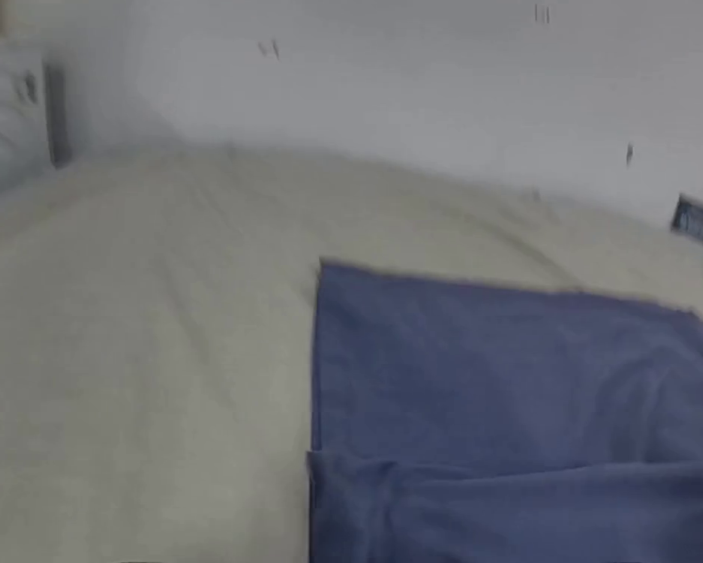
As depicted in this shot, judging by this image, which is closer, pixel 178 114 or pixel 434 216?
pixel 434 216

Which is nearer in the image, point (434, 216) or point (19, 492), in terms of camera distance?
point (19, 492)

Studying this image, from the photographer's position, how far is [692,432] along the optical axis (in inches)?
10.93

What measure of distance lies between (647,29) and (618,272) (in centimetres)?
83.2

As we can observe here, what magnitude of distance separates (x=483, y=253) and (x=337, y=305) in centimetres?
24.3

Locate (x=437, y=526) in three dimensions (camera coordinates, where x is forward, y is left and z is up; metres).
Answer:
(0.197, -0.045, -0.128)

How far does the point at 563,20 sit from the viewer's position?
0.886m

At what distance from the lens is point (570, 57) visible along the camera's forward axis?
92.6 cm

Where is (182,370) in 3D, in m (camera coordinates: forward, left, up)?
(0.286, 0.121, -0.060)

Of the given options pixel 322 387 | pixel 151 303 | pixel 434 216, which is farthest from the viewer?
pixel 434 216

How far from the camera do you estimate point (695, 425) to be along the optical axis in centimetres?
28.5

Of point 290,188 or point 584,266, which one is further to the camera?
point 290,188

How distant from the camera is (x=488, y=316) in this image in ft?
1.287

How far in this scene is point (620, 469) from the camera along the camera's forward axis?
23.2cm

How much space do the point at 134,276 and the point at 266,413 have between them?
0.759 feet

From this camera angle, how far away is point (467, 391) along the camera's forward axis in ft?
0.969

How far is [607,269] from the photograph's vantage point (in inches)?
22.30

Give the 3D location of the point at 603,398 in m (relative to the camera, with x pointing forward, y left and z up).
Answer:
(0.304, -0.210, -0.090)

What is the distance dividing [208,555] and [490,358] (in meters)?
0.258

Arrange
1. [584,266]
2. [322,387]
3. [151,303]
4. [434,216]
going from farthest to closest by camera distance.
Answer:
[434,216], [584,266], [151,303], [322,387]

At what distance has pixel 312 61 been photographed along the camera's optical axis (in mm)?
994

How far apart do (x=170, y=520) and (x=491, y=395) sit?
0.231 meters

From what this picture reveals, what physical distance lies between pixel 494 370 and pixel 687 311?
408 mm
